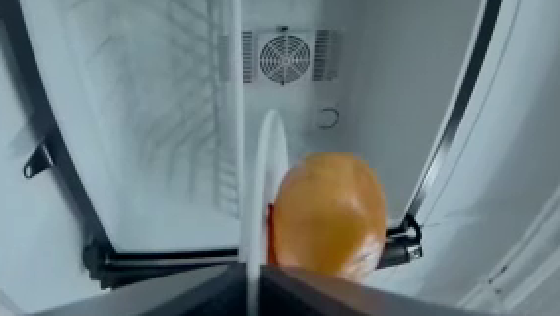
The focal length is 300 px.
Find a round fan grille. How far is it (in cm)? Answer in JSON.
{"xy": [286, 56], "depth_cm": 45.9}
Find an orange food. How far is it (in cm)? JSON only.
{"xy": [330, 202], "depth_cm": 13.7}
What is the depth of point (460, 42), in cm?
27.1
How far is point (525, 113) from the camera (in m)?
1.263
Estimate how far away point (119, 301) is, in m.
0.074
